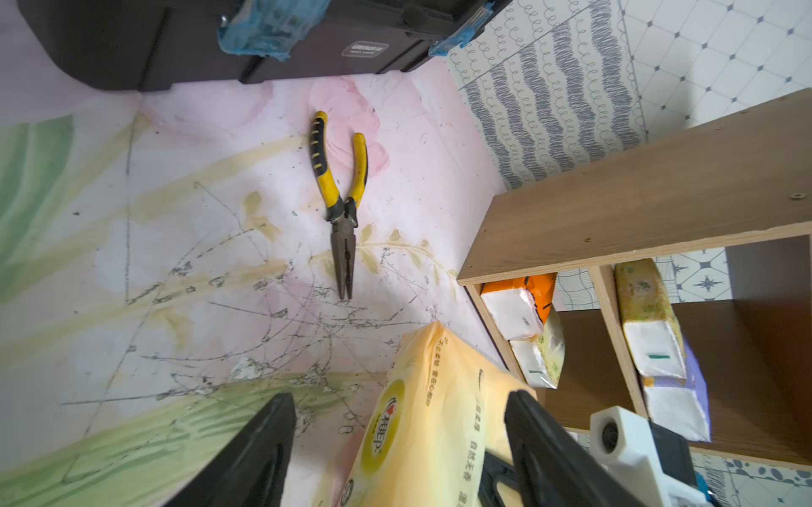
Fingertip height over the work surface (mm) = 143
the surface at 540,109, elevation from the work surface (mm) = 115
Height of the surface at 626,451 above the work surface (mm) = 180
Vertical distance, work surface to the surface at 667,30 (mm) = 311
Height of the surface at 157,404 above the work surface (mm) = 0
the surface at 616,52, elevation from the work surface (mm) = 247
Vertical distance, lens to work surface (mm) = 213
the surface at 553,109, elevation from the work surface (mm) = 135
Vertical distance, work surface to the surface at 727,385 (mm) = 268
